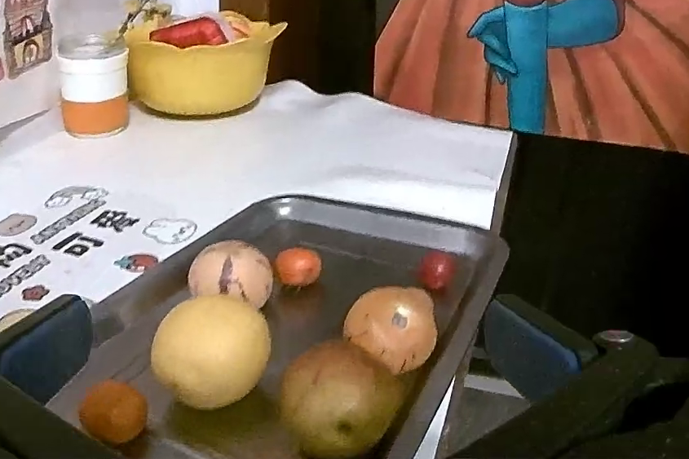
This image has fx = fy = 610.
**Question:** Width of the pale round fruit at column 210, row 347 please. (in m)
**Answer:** 0.055 metres

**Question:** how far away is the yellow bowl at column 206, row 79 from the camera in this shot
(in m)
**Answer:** 0.704 metres

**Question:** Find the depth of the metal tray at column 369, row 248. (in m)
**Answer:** 0.446 metres

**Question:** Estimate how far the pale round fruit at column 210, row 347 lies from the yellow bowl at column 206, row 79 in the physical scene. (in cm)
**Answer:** 47.0 centimetres

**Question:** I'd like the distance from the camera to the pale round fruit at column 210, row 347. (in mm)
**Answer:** 273 millimetres

